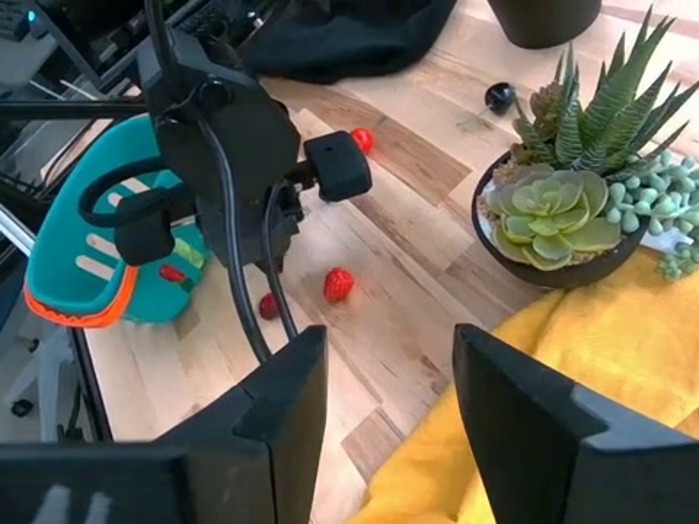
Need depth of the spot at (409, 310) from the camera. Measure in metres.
around 0.360 metres

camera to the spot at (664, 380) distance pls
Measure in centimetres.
around 24.7 centimetres

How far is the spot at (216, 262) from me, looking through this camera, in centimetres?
around 48.5 centimetres

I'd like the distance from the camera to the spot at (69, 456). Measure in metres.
around 0.035 metres

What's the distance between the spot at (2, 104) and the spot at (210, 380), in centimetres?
around 44.8 centimetres

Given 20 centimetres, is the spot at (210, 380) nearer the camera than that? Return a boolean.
false

